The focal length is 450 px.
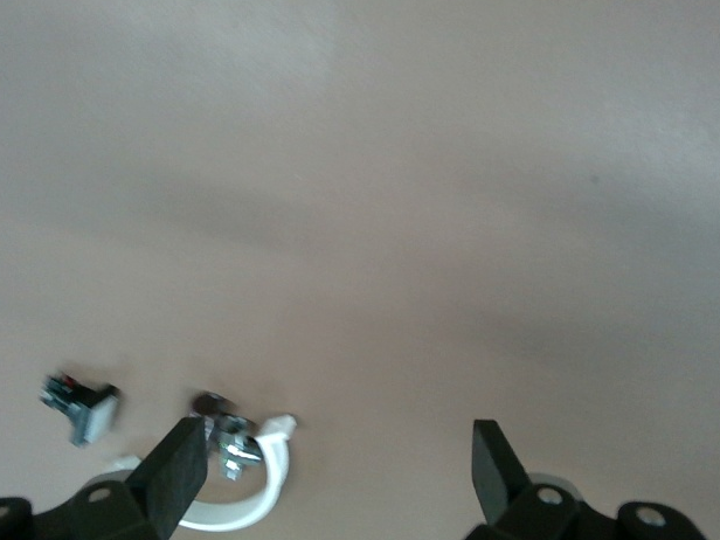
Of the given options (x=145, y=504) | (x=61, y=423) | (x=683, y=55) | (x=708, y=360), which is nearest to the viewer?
(x=145, y=504)

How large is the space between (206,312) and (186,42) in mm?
202

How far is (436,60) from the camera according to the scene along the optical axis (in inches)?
11.41

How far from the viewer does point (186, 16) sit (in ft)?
0.989

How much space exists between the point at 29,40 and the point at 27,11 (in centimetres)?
1.8

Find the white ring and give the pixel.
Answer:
[242, 506]

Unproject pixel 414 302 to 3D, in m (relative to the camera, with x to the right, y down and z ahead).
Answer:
(0.042, 0.025, 0.348)

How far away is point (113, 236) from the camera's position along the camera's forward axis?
364 mm

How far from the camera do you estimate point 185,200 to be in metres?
0.346

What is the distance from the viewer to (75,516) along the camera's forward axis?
9.7 cm

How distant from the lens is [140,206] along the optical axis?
35.2cm

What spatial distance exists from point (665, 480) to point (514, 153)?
307mm

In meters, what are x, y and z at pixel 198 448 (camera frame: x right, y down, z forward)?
(-0.052, 0.057, 0.145)

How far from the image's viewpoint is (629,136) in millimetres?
289

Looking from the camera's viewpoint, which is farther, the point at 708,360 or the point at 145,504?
the point at 708,360

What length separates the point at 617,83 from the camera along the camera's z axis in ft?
0.918

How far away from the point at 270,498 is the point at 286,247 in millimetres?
231

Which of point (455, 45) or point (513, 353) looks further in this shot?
point (513, 353)
